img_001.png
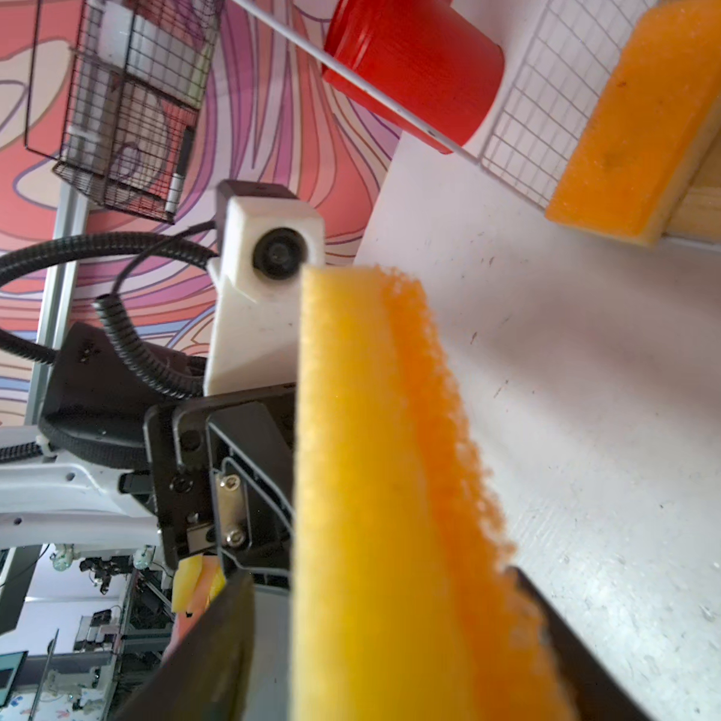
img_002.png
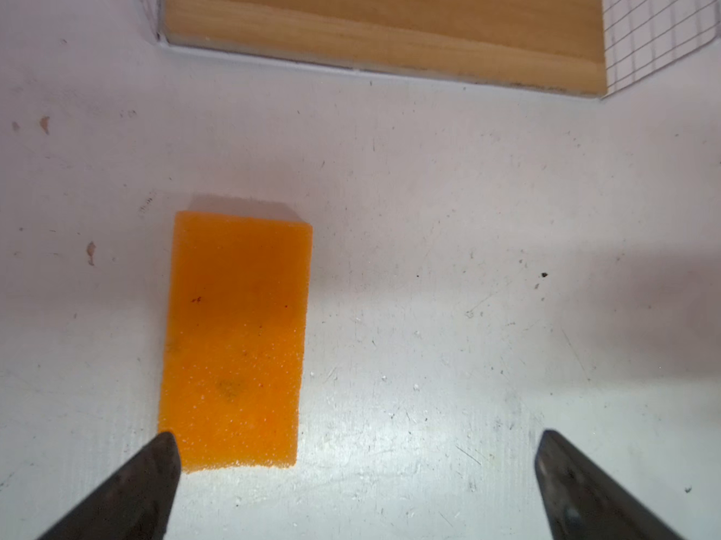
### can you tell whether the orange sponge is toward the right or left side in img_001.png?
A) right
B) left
A

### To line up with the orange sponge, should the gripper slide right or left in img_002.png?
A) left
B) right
A

